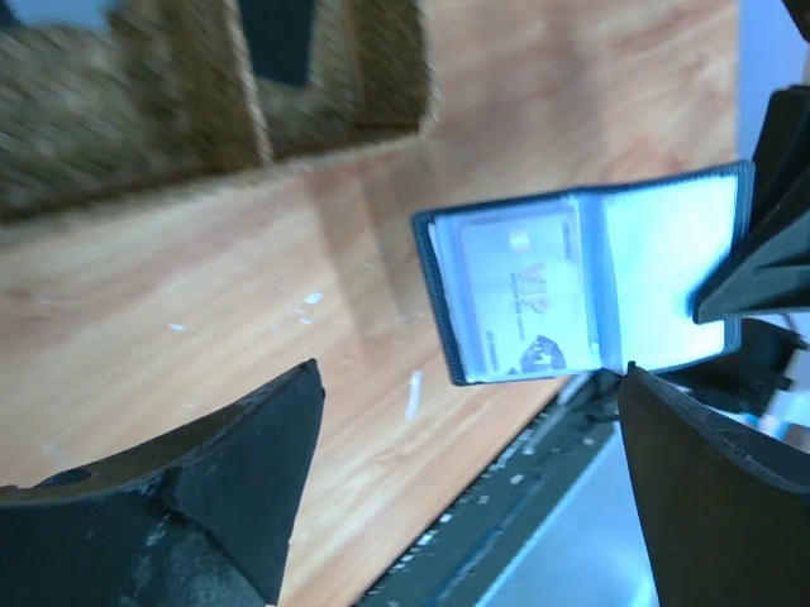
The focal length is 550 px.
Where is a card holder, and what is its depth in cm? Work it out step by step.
Location: (594, 256)
Opposite edges: (431, 308), (716, 264)
Size in pixels = sqrt((716 - 431)**2 + (308 - 264)**2) = 288 px
Actual size ~ 13.7 cm
Distance from the camera = focal length * actual size / size in pixels = 550 * 13.7 / 288 = 26.2 cm
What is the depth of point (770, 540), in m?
0.074
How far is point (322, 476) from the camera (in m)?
0.329
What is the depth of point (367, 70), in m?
0.276
